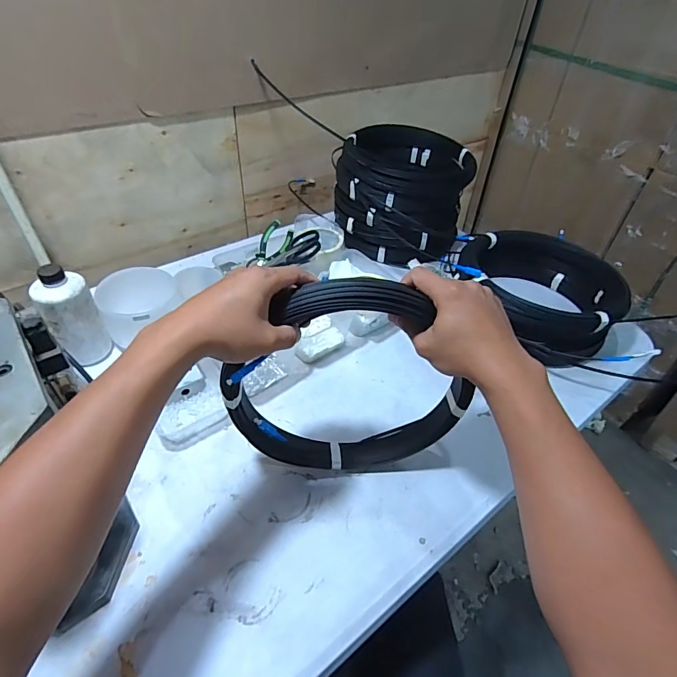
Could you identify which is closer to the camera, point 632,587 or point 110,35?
point 632,587

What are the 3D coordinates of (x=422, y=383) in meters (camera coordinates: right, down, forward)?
(0.133, 0.072, 0.659)

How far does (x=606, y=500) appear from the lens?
31.1 centimetres

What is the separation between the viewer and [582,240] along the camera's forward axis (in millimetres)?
1335

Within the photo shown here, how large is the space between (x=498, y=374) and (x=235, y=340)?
0.23m

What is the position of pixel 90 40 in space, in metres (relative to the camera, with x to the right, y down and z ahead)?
(-0.414, -0.498, 0.695)

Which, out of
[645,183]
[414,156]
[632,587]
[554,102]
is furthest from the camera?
[554,102]

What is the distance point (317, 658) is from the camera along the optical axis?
15.96 inches

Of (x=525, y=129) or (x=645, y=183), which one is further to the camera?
(x=525, y=129)

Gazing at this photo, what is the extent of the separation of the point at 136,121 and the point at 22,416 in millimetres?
676

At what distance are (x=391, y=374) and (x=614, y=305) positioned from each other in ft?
1.32

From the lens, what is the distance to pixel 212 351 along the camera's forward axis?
34.0 cm

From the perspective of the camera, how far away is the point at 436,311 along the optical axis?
39.4 cm

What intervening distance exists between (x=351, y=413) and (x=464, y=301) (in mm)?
306

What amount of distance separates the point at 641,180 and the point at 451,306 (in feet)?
3.74

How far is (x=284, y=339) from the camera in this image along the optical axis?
0.38m

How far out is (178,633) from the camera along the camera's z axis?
1.361 feet

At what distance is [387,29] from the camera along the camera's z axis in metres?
1.01

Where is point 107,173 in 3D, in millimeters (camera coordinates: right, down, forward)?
(-458, -327, 824)

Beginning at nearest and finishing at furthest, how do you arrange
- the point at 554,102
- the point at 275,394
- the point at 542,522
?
1. the point at 542,522
2. the point at 275,394
3. the point at 554,102

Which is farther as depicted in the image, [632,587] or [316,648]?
[316,648]

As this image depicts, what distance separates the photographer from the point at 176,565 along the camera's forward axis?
46.3cm

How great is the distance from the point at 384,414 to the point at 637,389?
119.2cm
